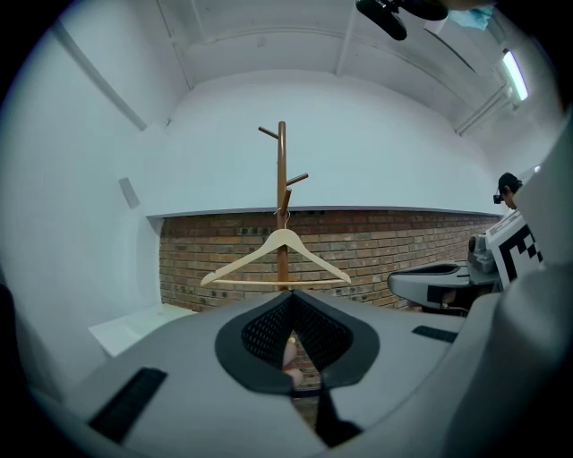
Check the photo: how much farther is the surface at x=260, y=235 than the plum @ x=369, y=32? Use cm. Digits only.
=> not in frame
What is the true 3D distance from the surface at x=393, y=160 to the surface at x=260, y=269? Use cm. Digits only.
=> 121.3
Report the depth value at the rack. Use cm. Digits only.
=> 45.1
